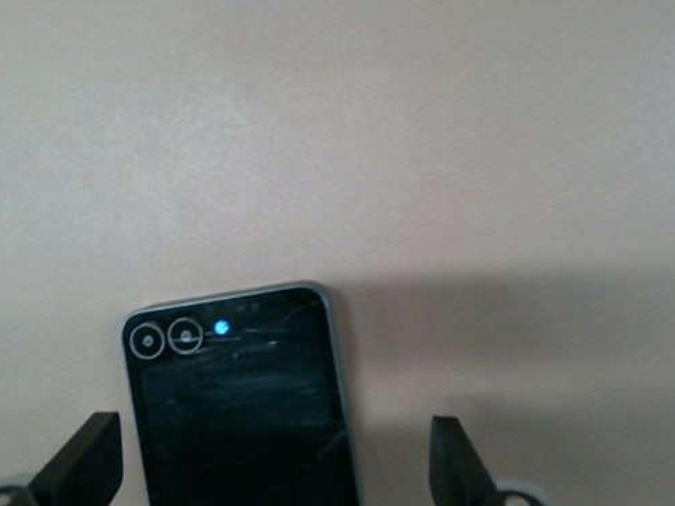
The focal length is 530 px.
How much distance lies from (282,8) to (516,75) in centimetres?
8.6

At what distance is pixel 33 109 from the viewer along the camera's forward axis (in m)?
0.19

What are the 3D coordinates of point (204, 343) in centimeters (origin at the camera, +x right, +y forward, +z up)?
(-4.5, 17.8, -3.1)

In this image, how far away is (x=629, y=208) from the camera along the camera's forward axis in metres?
0.18

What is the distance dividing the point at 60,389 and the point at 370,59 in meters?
0.17

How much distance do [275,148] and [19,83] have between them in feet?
0.33

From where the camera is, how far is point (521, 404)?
0.616 feet

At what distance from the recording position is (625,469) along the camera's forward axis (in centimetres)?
18.8

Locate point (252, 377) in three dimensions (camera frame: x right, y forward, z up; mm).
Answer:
(-29, 178, -42)

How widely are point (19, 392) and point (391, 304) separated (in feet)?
0.47

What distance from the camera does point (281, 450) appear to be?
0.18 meters

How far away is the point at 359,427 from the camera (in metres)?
0.19

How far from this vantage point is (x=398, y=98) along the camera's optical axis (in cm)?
18.5

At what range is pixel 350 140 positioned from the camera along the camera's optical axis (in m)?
0.19

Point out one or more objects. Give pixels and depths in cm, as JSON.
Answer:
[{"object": "small black phone", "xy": [242, 415], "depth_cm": 17.9}]
